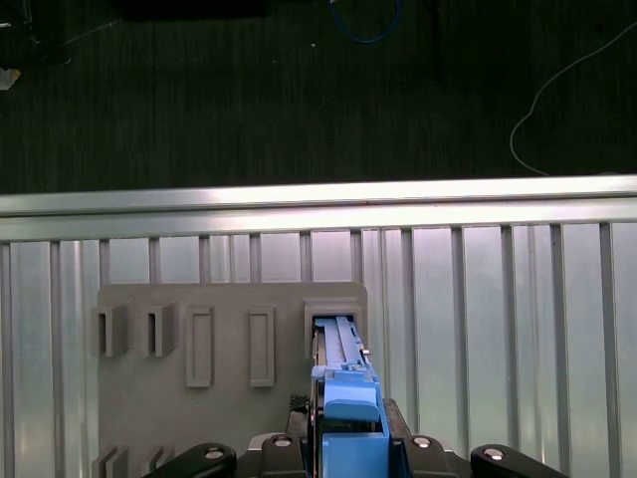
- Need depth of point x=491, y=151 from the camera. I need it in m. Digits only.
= 1.150
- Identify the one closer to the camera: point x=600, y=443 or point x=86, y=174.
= point x=600, y=443
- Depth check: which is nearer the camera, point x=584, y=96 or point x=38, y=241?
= point x=38, y=241
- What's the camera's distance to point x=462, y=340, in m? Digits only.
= 0.311
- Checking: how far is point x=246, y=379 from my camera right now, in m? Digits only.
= 0.297
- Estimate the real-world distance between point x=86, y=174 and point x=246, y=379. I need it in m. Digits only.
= 1.088
